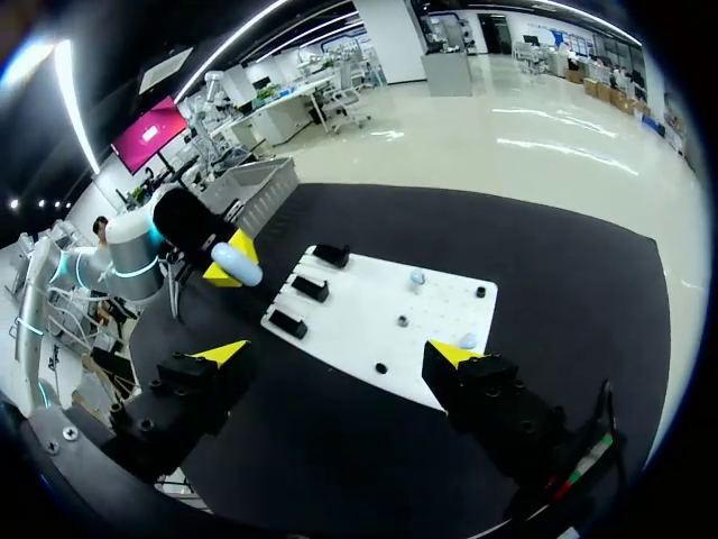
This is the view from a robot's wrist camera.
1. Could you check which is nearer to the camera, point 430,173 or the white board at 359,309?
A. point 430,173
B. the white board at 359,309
B
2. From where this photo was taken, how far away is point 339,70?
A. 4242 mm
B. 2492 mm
B
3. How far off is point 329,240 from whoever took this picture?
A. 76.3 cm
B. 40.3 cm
B
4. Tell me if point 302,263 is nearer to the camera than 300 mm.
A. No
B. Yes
A
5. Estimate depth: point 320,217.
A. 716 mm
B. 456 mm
B
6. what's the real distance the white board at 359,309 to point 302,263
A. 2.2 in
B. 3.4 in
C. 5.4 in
C
